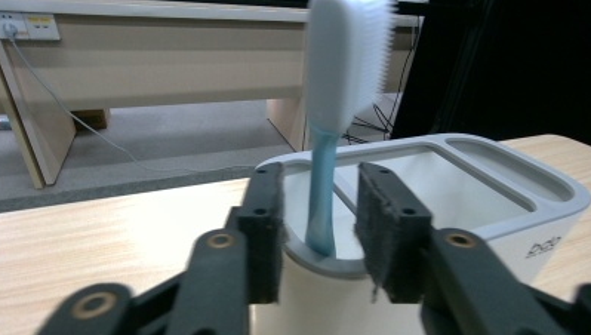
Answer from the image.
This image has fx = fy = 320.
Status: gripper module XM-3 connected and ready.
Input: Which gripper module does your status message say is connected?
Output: XM-3
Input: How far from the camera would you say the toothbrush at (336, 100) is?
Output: 78 millimeters
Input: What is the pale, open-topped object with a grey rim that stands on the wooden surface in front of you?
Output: It is a holder with compartments.
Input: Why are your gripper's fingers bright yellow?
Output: They aren't yellow; my gripper's fingers are black.
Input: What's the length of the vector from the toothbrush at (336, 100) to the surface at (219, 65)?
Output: 1400 millimeters
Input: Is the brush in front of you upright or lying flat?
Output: Upright
